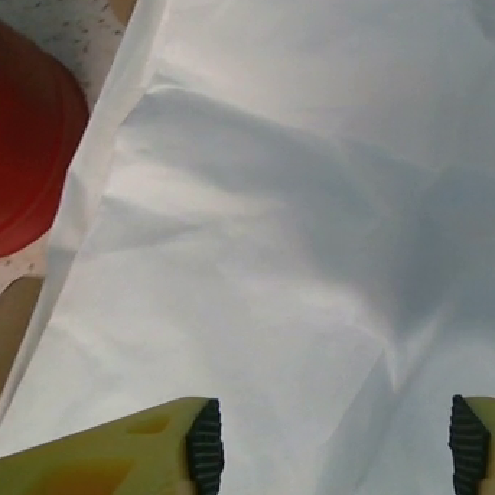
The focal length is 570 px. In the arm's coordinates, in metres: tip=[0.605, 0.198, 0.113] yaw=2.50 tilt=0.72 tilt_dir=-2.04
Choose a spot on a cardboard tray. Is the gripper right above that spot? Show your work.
Cardboard tray: pixel (0, 354)
Going straight down, the gripper lands at: (362, 403)
Error right in the picture ~ -0.098 m
Error up in the picture ~ 0.011 m
Picture right, in the arm's axes = (cos(yaw), sin(yaw)) = (cos(2.50), sin(2.50)) = (-0.801, 0.598)
Picture up, in the arm's axes = (-sin(yaw), cos(yaw)) = (-0.598, -0.801)
Move = error right * picture right + error up * picture up = -0.098 * (-0.801, 0.598) + 0.011 * (-0.598, -0.801) = (0.072, -0.067) m
Target = tip + move = (0.605, 0.198) + (0.072, -0.067) = (0.677, 0.131) m
Length of the move = sqrt(0.072**2 + (-0.067)**2) = 0.098 m
Lined up (within 0.02 m)? 0.098 >= 0.02, so no
